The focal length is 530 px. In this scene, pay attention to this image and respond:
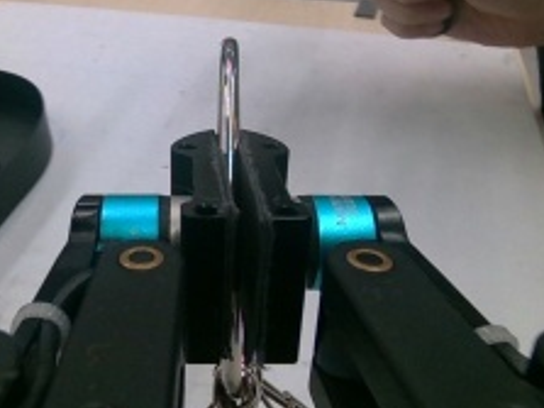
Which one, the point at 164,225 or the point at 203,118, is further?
the point at 203,118

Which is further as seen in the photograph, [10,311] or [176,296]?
[10,311]

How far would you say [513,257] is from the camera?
0.949ft

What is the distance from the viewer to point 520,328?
257 mm

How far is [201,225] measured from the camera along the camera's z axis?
3.12 inches

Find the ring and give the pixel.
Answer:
[228, 98]

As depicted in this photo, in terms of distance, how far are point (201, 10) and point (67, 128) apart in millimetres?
242

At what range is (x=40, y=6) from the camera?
51.3 centimetres

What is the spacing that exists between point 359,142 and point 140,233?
28.8cm

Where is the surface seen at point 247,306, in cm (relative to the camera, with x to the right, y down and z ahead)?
(-0.4, 1.7, 8.8)

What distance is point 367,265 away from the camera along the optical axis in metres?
0.077

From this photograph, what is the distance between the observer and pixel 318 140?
354 millimetres

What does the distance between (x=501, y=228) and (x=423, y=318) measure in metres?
0.259

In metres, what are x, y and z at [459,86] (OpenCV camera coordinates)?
(0.135, -0.087, 0.414)

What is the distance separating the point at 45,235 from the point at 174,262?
23.4 centimetres

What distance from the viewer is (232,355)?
0.294 ft

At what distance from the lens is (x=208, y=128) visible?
0.359 m
